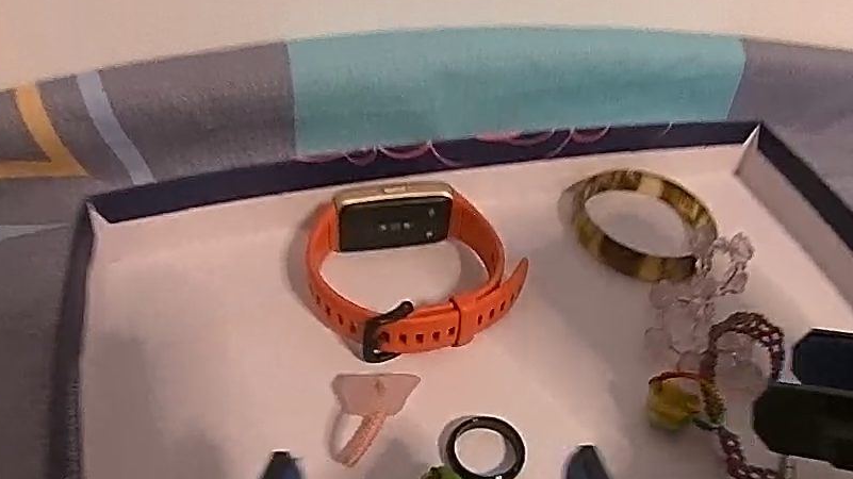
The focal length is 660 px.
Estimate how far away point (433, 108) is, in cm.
29.5
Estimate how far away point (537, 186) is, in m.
0.263
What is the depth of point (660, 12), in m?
0.317
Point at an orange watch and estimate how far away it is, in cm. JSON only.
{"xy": [388, 214], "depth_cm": 22.6}
